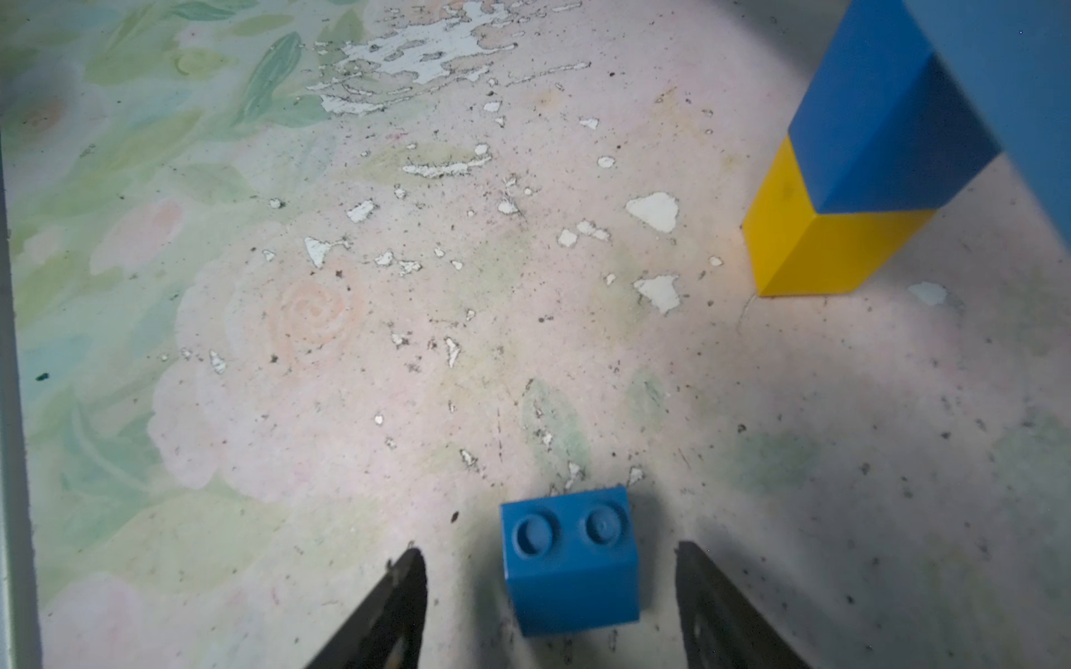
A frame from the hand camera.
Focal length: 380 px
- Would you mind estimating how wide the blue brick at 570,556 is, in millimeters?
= 31
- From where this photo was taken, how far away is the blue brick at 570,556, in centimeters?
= 8.8
